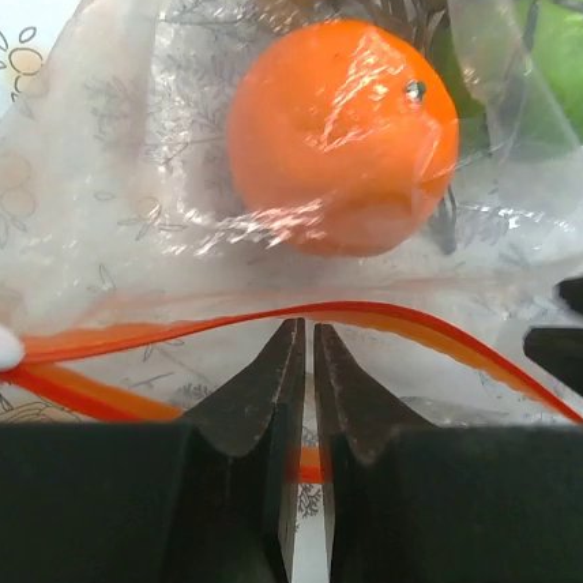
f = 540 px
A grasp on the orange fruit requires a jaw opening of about 7 cm.
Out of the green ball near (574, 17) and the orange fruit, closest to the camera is the orange fruit.
